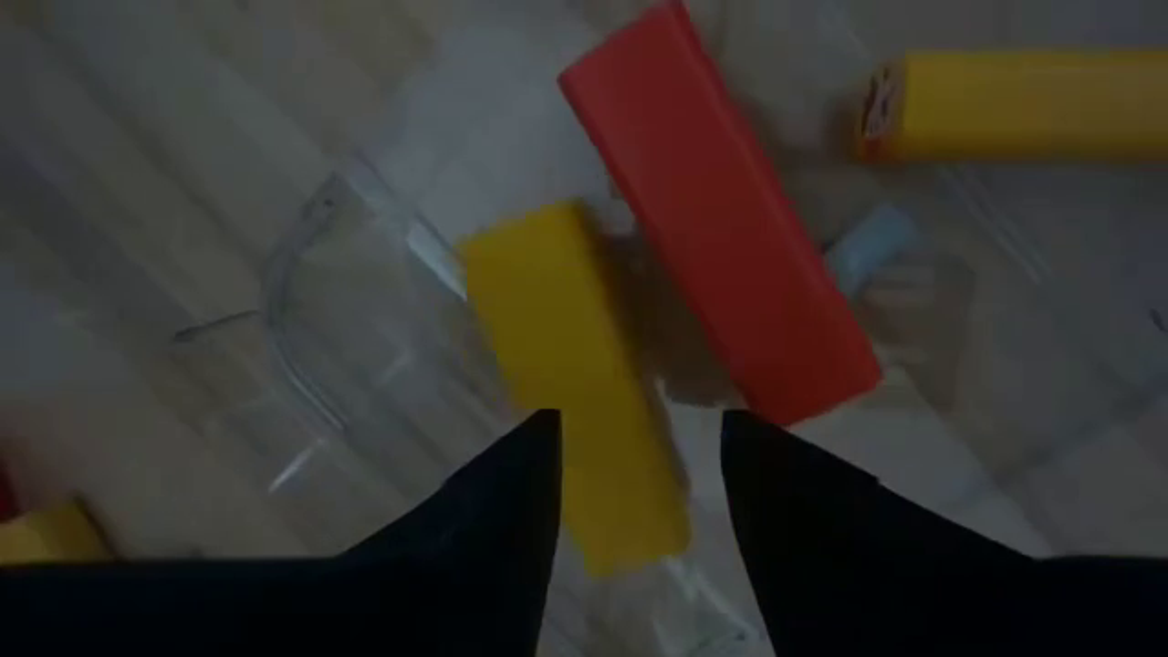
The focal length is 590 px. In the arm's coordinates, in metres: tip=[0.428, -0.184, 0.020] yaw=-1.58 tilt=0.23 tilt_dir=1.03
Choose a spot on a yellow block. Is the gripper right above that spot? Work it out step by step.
Yellow block: at (575, 402)
Spot straight below the gripper: (648, 420)
Offset right in the image ≈ -0.014 m
Offset up in the image ≈ 0.004 m
Image right, in the arm's axes = (cos(yaw), sin(yaw)) = (cos(-1.58), sin(-1.58)) = (-0.009, -1.000)
Image up, in the arm's axes = (-sin(yaw), cos(yaw)) = (1.000, -0.009)
Move = offset right × image right + offset up × image up = -0.014 × (-0.009, -1.000) + 0.004 × (1.000, -0.009) = (0.004, 0.014) m
Goal = tip + move = (0.428, -0.184) + (0.004, 0.014) = (0.432, -0.170) m
Distance to move = √(0.004² + 0.014²) = 0.015 m
Lined up (within 0.02 m)? 0.015 < 0.02, so yes
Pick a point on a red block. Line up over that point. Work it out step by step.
Red block: at (719, 247)
Spot straight below the gripper: (648, 420)
Offset right in the image ≈ 0.012 m
Offset up in the image ≈ 0.034 m
Image right, in the arm's axes = (cos(yaw), sin(yaw)) = (cos(-1.58), sin(-1.58)) = (-0.009, -1.000)
Image up, in the arm's axes = (-sin(yaw), cos(yaw)) = (1.000, -0.009)
Move = offset right × image right + offset up × image up = 0.012 × (-0.009, -1.000) + 0.034 × (1.000, -0.009) = (0.034, -0.012) m
Goal = tip + move = (0.428, -0.184) + (0.034, -0.012) = (0.462, -0.196) m
Distance to move = √(0.034² + (-0.012)²) = 0.036 m
Already lined up (within 0.02 m)? 0.036 ≥ 0.02, so no
